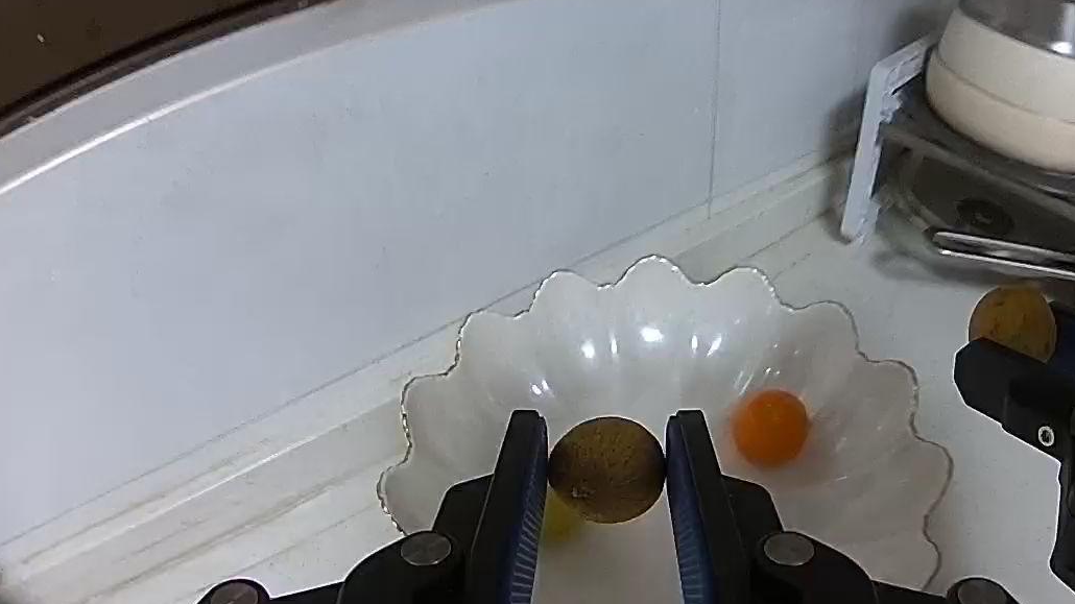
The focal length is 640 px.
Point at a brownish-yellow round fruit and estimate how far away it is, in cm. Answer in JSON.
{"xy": [610, 462], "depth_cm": 11.6}
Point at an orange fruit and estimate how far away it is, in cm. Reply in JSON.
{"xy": [771, 420], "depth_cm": 34.4}
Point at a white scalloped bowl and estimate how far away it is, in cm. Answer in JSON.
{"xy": [650, 345], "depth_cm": 41.0}
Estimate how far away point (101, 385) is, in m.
0.25
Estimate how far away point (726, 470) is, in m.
0.36
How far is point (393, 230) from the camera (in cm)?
32.9
